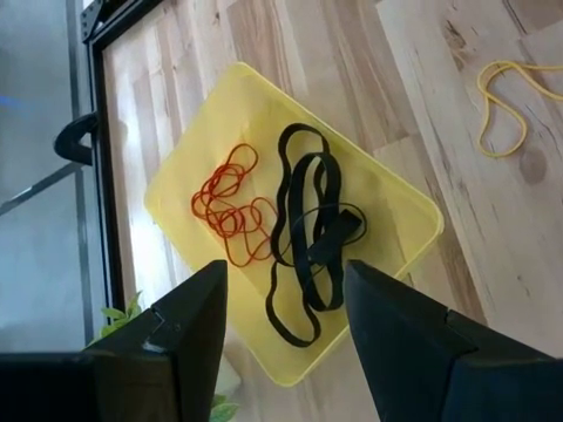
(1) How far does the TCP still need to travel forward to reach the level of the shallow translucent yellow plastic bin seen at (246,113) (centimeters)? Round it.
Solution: Roughly 34 centimeters
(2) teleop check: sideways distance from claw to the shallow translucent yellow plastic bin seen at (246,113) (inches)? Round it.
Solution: Left by 1 inch
